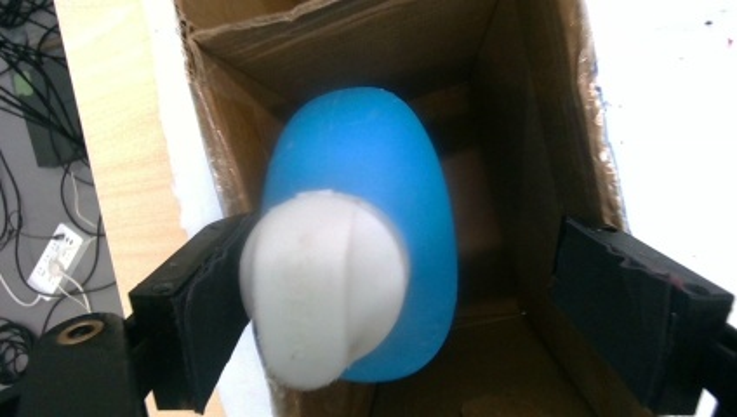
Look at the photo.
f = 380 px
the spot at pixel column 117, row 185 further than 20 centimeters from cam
yep
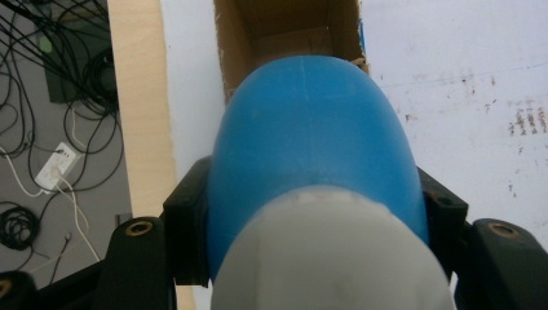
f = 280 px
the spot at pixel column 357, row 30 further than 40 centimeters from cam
nope
